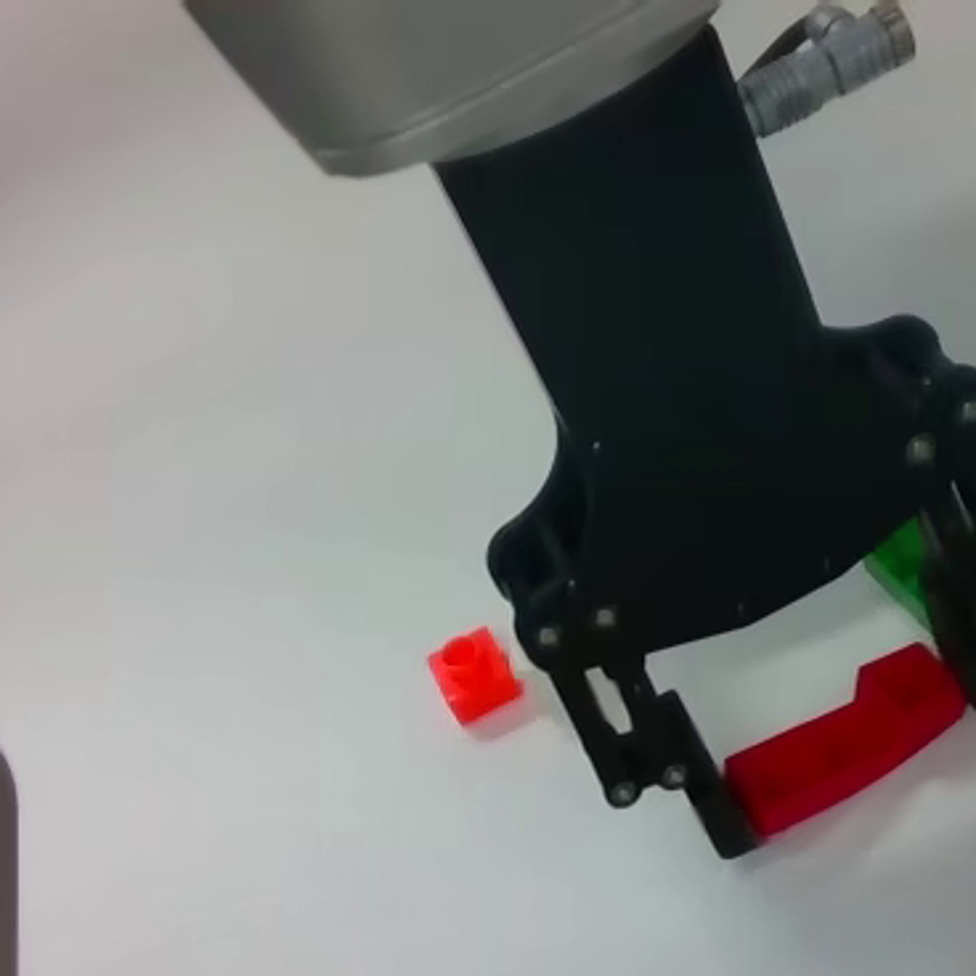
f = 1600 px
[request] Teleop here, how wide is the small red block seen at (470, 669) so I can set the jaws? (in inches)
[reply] 0.6
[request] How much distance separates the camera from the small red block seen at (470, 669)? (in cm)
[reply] 34.4
